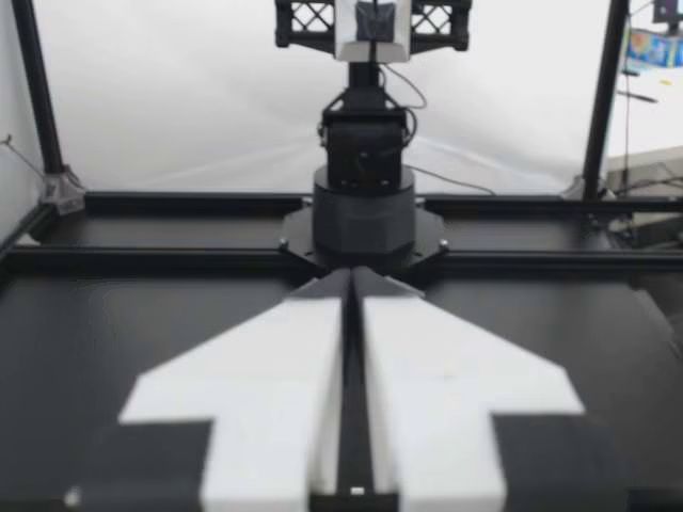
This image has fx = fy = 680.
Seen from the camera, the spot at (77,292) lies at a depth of 72.9 centimetres.
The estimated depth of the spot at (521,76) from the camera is 94.7 centimetres.
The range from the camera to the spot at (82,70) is 96.5 centimetres.
